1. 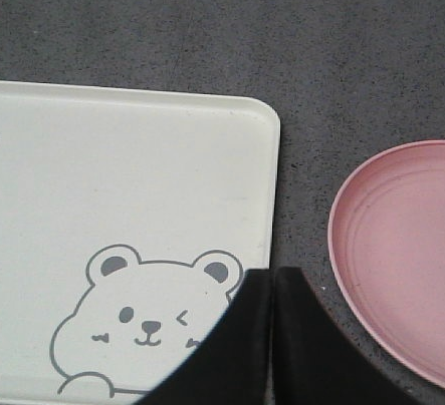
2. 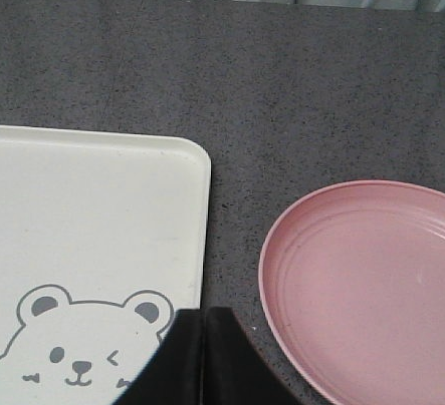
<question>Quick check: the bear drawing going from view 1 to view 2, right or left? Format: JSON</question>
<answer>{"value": "left"}</answer>
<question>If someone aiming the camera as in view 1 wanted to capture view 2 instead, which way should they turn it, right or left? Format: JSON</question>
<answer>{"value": "right"}</answer>
